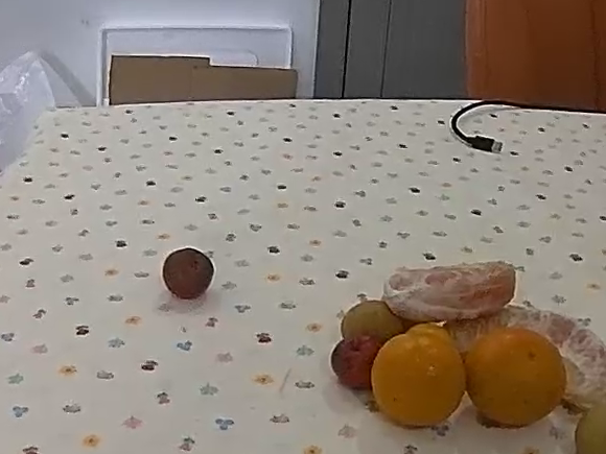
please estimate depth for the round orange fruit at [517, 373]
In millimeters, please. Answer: 312 millimeters
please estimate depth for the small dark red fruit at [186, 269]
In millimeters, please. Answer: 383 millimeters
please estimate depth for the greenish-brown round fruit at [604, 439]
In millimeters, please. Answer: 303 millimeters
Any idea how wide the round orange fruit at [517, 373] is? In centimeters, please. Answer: 4.1 centimeters
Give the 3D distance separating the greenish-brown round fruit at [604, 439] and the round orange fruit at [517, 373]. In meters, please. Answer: 0.045 meters
